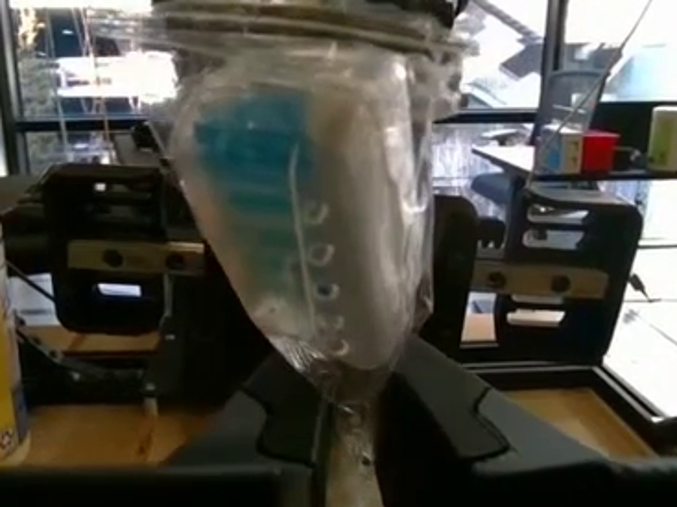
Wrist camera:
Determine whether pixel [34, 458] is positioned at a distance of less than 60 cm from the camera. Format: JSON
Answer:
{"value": true}
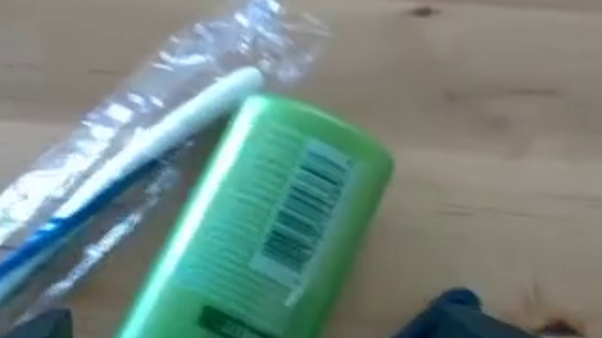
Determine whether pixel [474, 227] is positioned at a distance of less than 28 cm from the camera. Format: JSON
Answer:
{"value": true}
